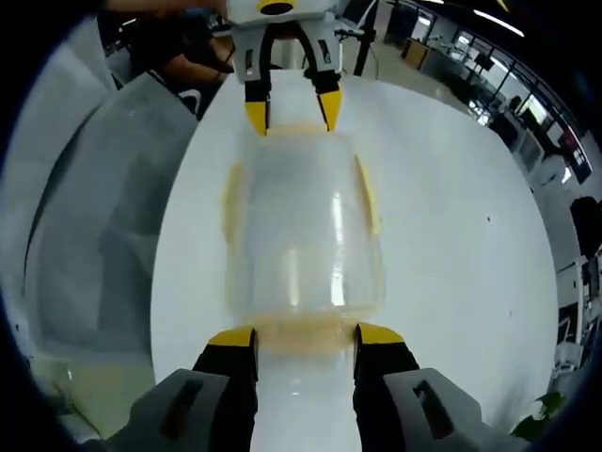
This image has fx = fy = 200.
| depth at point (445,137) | 381mm |
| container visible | Y |
